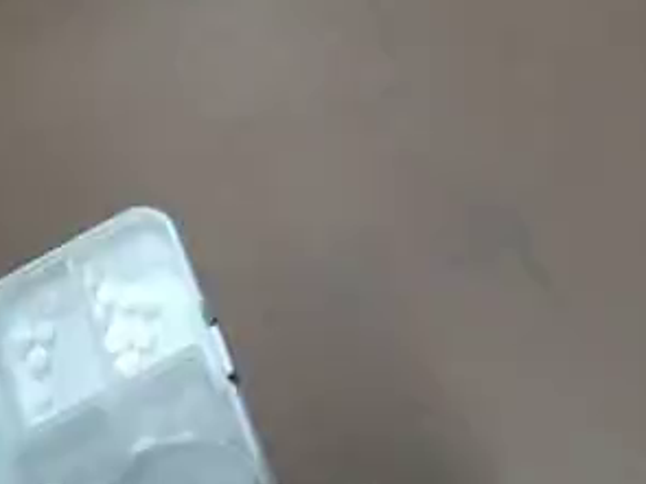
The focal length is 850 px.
Checking: how far is pixel 99,316 from my camera right now? Measure in millimetres. Number only.
=> 260
Estimate the distance from the camera to pixel 309,386. Measure in millimetres. Number only.
=> 258
Ranking pixel 377,160 and pixel 123,447 by distance from the camera, which comes out farther?
=> pixel 377,160
